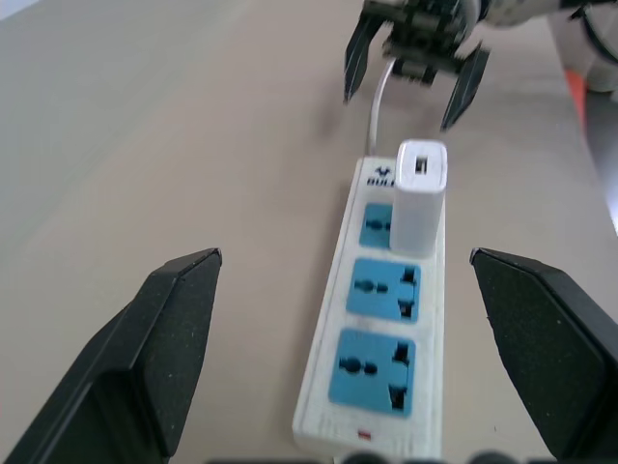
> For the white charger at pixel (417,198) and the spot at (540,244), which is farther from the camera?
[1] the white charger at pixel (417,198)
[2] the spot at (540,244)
[2] the spot at (540,244)
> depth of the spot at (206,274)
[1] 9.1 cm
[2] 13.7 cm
[1] 9.1 cm
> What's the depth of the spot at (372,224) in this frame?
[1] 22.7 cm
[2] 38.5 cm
[1] 22.7 cm
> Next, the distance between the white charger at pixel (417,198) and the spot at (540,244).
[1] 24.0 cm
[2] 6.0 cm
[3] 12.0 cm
[3] 12.0 cm
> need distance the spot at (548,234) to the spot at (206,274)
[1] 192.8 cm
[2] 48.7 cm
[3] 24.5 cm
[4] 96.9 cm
[3] 24.5 cm
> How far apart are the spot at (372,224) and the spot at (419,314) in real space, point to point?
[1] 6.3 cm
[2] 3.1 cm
[1] 6.3 cm
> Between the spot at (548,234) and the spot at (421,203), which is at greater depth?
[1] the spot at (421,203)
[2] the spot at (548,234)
[2] the spot at (548,234)
